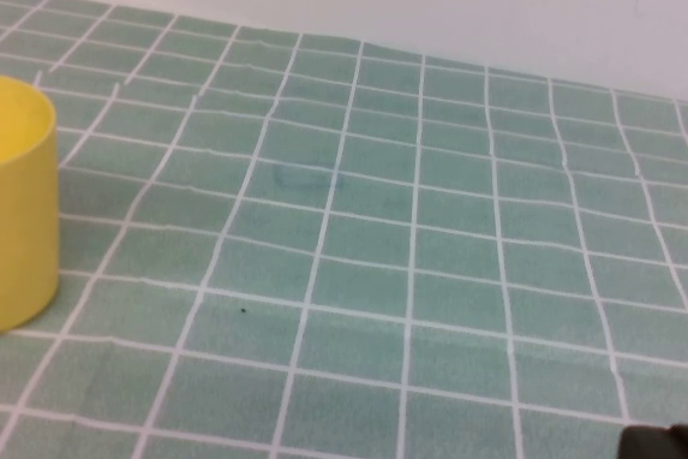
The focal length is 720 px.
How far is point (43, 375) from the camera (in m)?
0.289
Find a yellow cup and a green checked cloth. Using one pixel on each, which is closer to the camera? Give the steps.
Yellow cup: at (24, 208), depth ≈ 26.9 cm
Green checked cloth: at (396, 280), depth ≈ 36.4 cm
Depths: 26.9 < 36.4
Closer to the camera: yellow cup
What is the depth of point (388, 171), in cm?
44.1
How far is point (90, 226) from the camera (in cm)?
36.1
